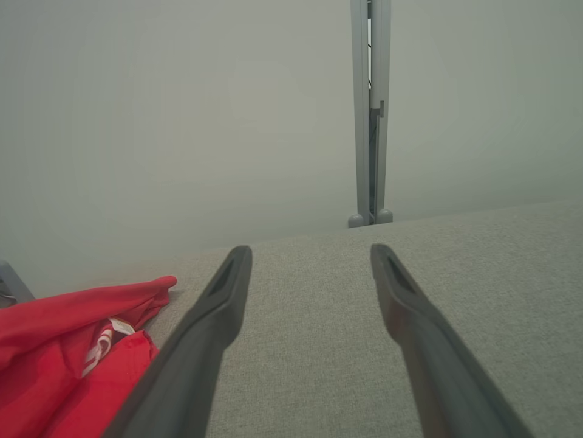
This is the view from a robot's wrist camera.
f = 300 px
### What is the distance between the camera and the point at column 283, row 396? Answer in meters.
It's roughly 0.231 m from the lens.

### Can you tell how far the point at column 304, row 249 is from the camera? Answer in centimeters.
43.0 cm.

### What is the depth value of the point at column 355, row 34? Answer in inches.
About 22.3 in.

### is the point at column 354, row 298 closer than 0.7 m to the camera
yep

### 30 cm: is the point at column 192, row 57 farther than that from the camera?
yep

